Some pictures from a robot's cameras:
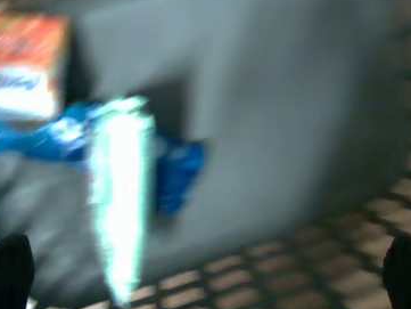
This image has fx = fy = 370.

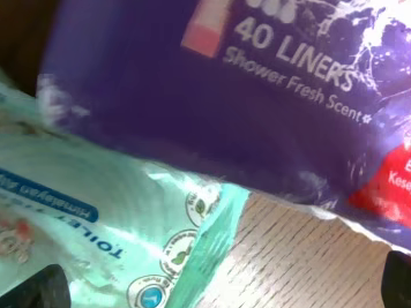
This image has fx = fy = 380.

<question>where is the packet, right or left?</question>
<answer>Right</answer>
